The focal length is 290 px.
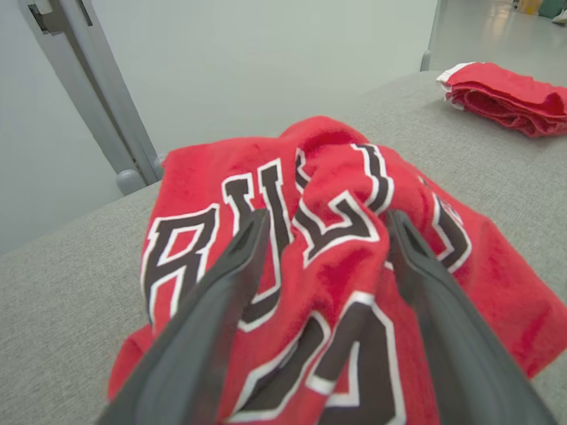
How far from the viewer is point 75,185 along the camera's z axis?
515 mm

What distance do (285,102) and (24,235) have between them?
1.817ft

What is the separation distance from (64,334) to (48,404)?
0.130 ft

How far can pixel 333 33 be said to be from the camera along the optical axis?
66.1 centimetres

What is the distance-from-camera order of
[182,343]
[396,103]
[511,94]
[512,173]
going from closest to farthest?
[182,343]
[512,173]
[511,94]
[396,103]

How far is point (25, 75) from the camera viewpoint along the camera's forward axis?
403 mm

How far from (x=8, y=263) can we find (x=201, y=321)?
0.881 ft

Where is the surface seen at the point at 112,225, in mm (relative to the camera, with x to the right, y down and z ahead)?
(-146, 11, 264)

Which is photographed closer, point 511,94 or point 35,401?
point 35,401

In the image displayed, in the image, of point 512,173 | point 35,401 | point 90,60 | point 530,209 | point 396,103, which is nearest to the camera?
point 35,401

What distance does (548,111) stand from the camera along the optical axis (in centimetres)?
27.2

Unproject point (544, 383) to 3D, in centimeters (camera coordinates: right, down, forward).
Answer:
(13.9, 9.3, 13.5)

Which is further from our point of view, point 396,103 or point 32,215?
point 32,215

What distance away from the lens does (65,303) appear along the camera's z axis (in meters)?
0.21

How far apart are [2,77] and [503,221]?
1.971ft

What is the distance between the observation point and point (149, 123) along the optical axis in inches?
21.06

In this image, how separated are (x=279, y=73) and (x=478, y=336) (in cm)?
66.9

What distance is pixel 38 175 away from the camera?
47.4cm

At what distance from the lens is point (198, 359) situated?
0.06 m

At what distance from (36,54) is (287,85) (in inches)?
17.34

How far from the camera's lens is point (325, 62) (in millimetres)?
693

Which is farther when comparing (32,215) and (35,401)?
(32,215)

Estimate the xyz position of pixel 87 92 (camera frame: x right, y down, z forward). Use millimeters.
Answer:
(-295, -181, 456)
